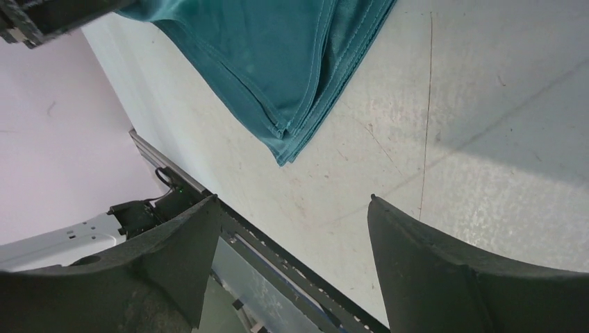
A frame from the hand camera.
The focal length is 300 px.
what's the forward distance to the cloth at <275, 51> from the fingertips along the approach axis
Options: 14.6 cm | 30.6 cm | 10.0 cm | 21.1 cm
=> 10.0 cm
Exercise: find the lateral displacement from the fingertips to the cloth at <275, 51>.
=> Left by 1.2 cm
